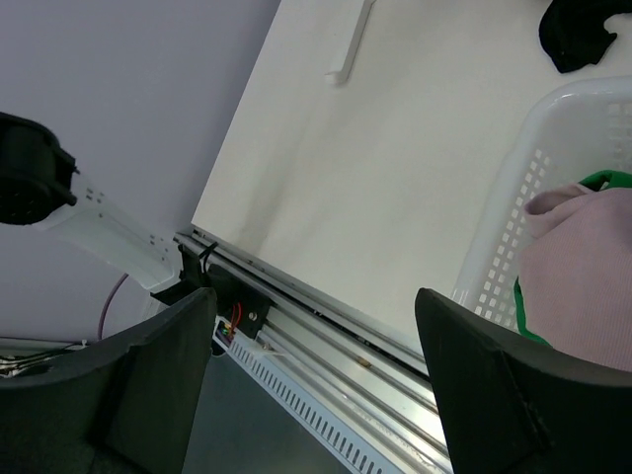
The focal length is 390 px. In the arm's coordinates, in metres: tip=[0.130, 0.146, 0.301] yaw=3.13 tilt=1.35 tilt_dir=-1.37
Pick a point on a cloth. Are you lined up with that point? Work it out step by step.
Cloth: pixel (576, 39)
Spot straight below the gripper: (534, 353)
Gap right in the image ≈ 0.105 m
Gap up in the image ≈ 0.289 m
Image right, in the arm's axes = (cos(yaw), sin(yaw)) = (cos(3.13), sin(3.13)) = (-1.000, 0.012)
Image up, in the arm's axes = (-sin(yaw), cos(yaw)) = (-0.012, -1.000)
Move = gap right × image right + gap up × image up = 0.105 × (-1.000, 0.012) + 0.289 × (-0.012, -1.000) = (-0.108, -0.288) m
New position = tip + move = (0.130, 0.146) + (-0.108, -0.288) = (0.022, -0.142) m
Length of the move = √((-0.108)² + (-0.288)²) = 0.308 m
Lined up (within 0.02 m)? 0.308 ≥ 0.02, so no
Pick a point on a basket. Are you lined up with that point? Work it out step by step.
Basket: pixel (576, 133)
Spot straight below the gripper: (534, 353)
Gap right in the image ≈ 0.084 m
Gap up in the image ≈ 0.156 m
Image right, in the arm's axes = (cos(yaw), sin(yaw)) = (cos(3.13), sin(3.13)) = (-1.000, 0.012)
Image up, in the arm's axes = (-sin(yaw), cos(yaw)) = (-0.012, -1.000)
Move = gap right × image right + gap up × image up = 0.084 × (-1.000, 0.012) + 0.156 × (-0.012, -1.000) = (-0.086, -0.155) m
New position = tip + move = (0.130, 0.146) + (-0.086, -0.155) = (0.044, -0.009) m
Length of the move = √((-0.086)² + (-0.155)²) = 0.177 m
Lined up (within 0.02 m)? 0.177 ≥ 0.02, so no
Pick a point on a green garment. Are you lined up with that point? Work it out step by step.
Green garment: pixel (610, 178)
Spot straight below the gripper: (534, 353)
Gap right in the image ≈ 0.095 m
Gap up in the image ≈ 0.115 m
Image right, in the arm's axes = (cos(yaw), sin(yaw)) = (cos(3.13), sin(3.13)) = (-1.000, 0.012)
Image up, in the arm's axes = (-sin(yaw), cos(yaw)) = (-0.012, -1.000)
Move = gap right × image right + gap up × image up = 0.095 × (-1.000, 0.012) + 0.115 × (-0.012, -1.000) = (-0.096, -0.114) m
New position = tip + move = (0.130, 0.146) + (-0.096, -0.114) = (0.034, 0.032) m
Length of the move = √((-0.096)² + (-0.114)²) = 0.149 m
Lined up (within 0.02 m)? 0.149 ≥ 0.02, so no
